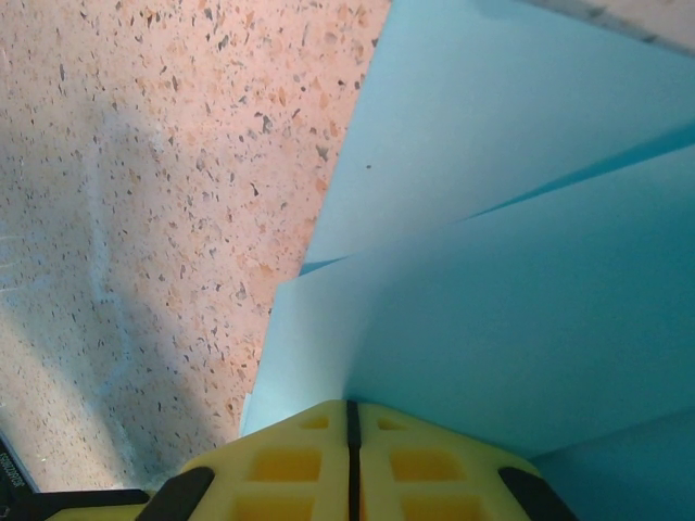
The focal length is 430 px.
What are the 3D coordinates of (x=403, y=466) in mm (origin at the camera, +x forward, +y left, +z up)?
(69, -9, -33)

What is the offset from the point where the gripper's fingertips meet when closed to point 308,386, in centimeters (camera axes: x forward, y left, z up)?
(0.7, 1.1, 0.6)

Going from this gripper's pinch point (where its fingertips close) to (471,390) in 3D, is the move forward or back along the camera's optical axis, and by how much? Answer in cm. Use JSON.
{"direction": "back", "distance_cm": 2.0}

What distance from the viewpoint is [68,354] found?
20.8cm

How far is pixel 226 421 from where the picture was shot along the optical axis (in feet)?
0.42

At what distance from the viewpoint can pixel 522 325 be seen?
0.214ft

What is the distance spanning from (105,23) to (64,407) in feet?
0.67

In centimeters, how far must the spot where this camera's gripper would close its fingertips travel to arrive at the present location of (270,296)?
3.5

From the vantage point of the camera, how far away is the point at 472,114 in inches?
2.51

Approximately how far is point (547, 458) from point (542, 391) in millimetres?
12

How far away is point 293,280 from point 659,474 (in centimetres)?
7.2

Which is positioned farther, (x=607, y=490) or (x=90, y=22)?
(x=90, y=22)

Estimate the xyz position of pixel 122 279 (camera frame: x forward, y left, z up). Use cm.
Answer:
(15.3, 8.2, -0.5)

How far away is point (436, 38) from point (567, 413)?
61 mm

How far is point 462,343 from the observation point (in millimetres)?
72

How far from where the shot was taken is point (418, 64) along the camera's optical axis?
2.68 inches

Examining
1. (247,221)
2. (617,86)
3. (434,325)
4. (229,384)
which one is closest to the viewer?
(617,86)

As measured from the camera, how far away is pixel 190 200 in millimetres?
116

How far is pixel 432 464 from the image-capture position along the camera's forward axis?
0.07 metres

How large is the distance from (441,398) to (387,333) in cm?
1.5

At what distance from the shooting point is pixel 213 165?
107mm

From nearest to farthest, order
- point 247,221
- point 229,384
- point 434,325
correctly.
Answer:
point 434,325, point 247,221, point 229,384

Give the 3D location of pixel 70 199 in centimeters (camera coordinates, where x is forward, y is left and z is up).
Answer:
(16.8, 11.1, 2.6)

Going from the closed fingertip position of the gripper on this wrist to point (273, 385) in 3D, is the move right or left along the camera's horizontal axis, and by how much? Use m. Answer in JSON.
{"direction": "left", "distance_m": 0.021}

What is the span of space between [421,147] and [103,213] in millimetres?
129

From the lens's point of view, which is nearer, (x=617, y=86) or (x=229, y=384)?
(x=617, y=86)
